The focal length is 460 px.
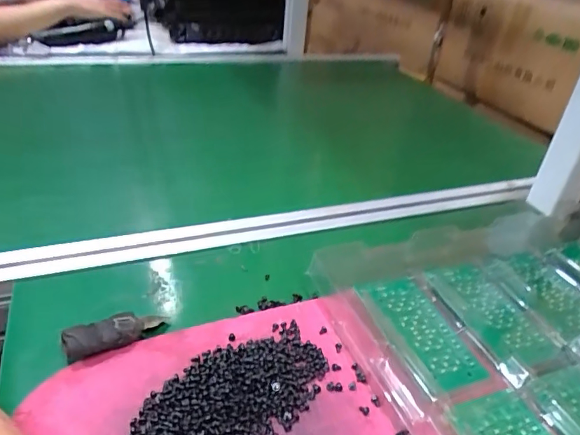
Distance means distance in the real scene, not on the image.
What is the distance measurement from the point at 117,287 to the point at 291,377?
6.63 inches

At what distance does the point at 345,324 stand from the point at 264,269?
95mm

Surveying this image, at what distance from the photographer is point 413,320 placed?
354mm

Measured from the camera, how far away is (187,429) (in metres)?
0.271

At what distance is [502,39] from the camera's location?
1.072 meters

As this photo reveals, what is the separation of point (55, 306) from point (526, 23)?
1.056 m

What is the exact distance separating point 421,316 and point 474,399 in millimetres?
74

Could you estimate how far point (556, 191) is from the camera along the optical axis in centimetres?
52.1

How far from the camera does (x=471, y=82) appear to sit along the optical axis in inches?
47.37

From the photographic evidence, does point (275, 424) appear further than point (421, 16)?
No

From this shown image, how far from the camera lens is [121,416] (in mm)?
281

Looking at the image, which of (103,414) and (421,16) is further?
(421,16)

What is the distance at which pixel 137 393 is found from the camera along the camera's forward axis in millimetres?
294

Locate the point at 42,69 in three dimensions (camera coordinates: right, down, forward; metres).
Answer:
(-0.477, -0.286, 0.893)

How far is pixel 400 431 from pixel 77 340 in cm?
21.7

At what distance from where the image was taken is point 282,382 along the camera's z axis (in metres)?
0.304

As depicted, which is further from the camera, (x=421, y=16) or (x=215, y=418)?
(x=421, y=16)

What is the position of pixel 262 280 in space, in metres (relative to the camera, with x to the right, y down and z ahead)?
(-0.024, 0.055, 0.406)

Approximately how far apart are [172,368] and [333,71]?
78.2cm

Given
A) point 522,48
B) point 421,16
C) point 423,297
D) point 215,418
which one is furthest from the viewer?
point 421,16

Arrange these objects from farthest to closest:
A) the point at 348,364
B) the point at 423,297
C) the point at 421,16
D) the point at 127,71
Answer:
the point at 421,16
the point at 127,71
the point at 423,297
the point at 348,364

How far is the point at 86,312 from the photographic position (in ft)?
1.183

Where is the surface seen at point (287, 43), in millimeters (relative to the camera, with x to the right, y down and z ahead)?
(-6, -359, 953)
